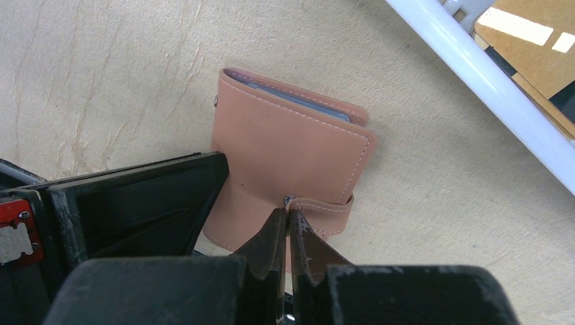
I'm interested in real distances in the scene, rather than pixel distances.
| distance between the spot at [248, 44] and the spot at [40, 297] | 12.2 cm. |
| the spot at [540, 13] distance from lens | 8.3 cm. |
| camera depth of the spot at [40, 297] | 8.7 cm. |
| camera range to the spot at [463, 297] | 3.1 cm. |
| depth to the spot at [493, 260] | 16.4 cm. |
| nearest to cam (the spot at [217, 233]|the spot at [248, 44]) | The spot at [248, 44]. |
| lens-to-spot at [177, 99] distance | 16.1 cm. |
